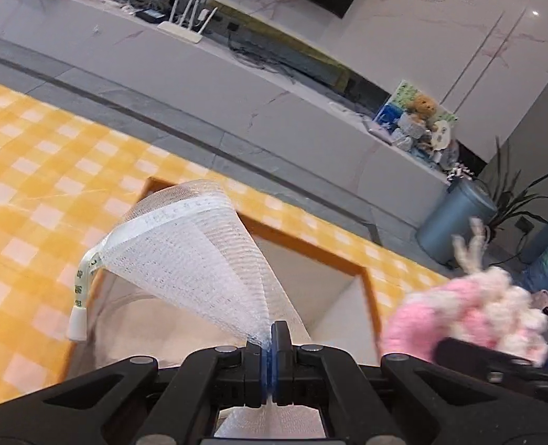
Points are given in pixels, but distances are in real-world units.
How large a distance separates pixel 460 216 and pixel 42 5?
2.164 meters

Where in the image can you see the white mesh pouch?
[197, 266]

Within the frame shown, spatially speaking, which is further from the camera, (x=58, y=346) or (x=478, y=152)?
(x=478, y=152)

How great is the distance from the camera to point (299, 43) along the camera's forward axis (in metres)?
1.726

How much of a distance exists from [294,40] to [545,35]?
4.516ft

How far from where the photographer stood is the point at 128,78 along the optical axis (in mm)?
1568

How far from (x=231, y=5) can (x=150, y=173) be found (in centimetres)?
145.0

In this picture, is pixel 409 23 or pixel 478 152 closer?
pixel 409 23

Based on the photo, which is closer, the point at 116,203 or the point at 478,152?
the point at 116,203

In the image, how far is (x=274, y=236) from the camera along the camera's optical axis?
339 millimetres

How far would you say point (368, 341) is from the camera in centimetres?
30.7

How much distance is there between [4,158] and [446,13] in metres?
1.904

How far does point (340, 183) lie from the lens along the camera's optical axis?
1849mm

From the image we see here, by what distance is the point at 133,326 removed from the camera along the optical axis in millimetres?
313

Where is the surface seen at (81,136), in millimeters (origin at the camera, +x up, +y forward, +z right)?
(121, 490, -265)

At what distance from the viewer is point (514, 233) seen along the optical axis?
7.595 ft

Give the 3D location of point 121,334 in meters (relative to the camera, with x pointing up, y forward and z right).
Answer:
(-0.092, 0.303, -0.128)

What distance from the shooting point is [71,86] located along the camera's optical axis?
139.6cm
